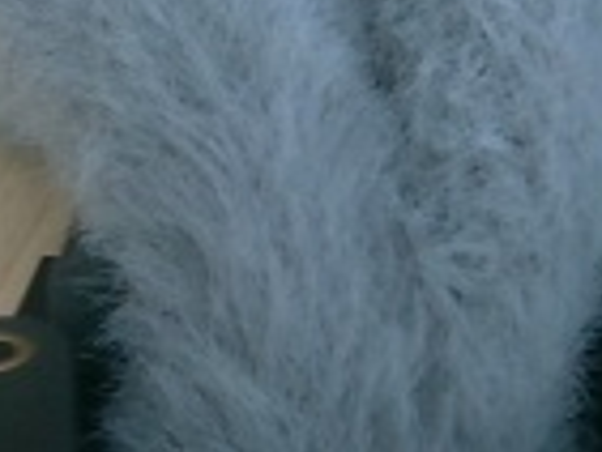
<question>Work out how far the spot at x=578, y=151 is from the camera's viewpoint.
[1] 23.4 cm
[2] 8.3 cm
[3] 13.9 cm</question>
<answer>2</answer>
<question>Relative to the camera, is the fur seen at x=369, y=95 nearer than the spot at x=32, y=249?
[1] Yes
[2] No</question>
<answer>1</answer>
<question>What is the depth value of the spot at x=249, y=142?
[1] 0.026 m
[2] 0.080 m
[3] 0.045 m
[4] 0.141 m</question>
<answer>2</answer>
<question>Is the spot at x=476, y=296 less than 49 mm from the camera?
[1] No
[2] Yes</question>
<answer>1</answer>
